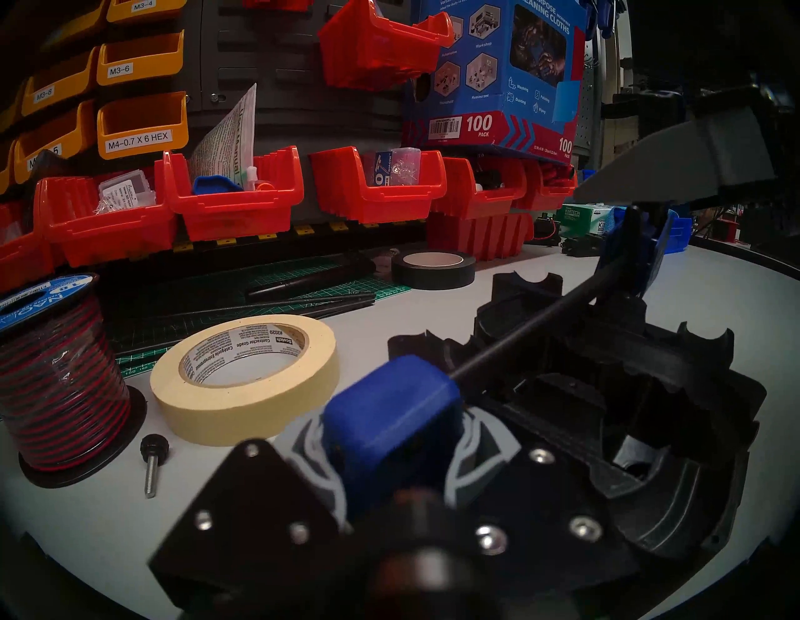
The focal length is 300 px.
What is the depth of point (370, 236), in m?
0.577
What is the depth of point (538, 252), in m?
0.547
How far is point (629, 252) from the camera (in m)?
0.140
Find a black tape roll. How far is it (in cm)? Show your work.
Location: (432, 270)
Endpoints: (391, 268), (474, 271)
Size in the image = sqrt((474 - 391)^2 + (271 - 268)^2) = 83 px
True size: about 10.2 cm
Distance = focal length * true size / size in the image = 300 * 10.2 / 83 = 36.9 cm
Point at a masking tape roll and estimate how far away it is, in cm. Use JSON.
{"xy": [226, 388], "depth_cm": 15.0}
